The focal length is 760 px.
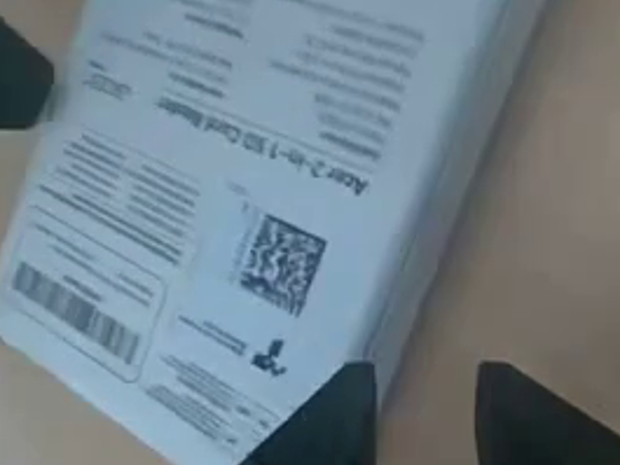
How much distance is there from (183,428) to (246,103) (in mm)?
55

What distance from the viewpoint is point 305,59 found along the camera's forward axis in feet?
0.400

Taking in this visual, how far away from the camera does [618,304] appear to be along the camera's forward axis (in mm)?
108

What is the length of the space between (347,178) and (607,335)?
4.5 centimetres

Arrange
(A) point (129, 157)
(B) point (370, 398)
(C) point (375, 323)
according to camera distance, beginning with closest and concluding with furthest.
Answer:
1. (B) point (370, 398)
2. (C) point (375, 323)
3. (A) point (129, 157)

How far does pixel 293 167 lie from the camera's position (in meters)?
0.121

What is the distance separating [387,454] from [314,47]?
68mm

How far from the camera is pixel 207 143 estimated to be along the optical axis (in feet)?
0.430

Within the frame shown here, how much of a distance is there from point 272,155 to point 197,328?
0.031m

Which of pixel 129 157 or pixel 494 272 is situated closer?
pixel 494 272

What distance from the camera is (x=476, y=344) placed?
0.119 metres

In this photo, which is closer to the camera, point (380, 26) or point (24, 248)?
point (380, 26)

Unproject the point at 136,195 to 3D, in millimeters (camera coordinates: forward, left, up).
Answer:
(138, 30, 6)

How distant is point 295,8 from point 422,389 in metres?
0.065

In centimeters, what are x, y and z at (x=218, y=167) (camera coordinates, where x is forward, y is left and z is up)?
(12.9, 1.5, 1.1)

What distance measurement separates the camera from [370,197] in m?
0.113

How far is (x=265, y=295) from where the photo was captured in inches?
4.79

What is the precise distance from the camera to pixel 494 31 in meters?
0.112

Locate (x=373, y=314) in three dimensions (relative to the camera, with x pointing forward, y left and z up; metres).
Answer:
(0.112, -0.010, -0.012)

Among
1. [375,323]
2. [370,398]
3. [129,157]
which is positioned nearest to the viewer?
[370,398]

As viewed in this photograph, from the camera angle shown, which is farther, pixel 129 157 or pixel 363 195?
pixel 129 157

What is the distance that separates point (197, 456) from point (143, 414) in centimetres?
1.3

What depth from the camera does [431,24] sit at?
111 millimetres
